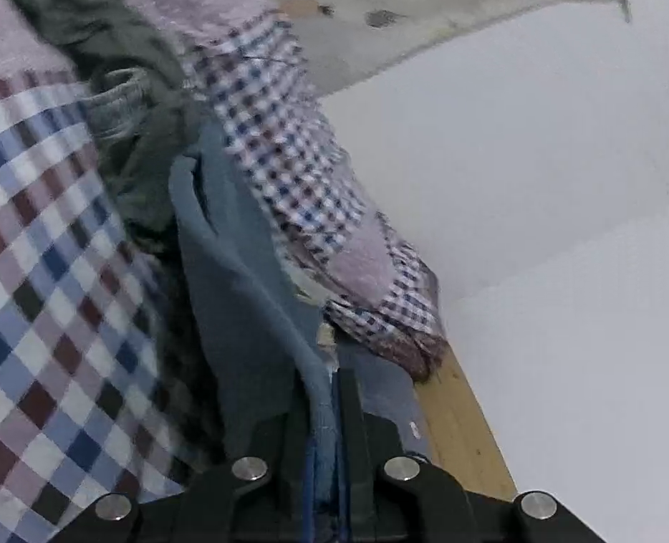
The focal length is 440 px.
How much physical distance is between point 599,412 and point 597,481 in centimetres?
26.8

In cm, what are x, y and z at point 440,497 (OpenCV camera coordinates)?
(2.0, 4.3, 7.4)

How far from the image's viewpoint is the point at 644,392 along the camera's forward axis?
1.240 metres

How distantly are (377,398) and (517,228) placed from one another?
1057 mm

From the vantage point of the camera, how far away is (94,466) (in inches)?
10.18

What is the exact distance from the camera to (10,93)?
0.886 feet

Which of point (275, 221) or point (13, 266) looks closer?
point (13, 266)

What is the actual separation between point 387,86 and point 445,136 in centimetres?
29.9

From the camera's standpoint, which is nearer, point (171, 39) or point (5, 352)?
point (5, 352)

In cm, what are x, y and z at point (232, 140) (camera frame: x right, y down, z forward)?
(-24.3, -31.2, 100.6)

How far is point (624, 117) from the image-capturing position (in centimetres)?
163.1

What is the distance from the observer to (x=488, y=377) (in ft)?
5.189

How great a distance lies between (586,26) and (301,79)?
125.4 cm

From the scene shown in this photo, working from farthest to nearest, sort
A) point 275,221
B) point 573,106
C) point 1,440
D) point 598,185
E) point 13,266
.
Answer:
point 598,185, point 573,106, point 275,221, point 13,266, point 1,440

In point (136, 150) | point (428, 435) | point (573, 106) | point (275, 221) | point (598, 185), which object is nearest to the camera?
point (136, 150)

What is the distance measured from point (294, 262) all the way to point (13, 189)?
0.956 meters

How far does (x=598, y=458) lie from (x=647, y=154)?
1504 millimetres

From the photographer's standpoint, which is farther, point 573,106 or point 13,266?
point 573,106

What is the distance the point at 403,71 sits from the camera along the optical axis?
1.444m

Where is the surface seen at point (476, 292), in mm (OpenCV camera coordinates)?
(660, 99, 1979)

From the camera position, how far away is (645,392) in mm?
1239

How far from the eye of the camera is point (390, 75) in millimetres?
1447

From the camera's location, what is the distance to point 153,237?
44.0cm
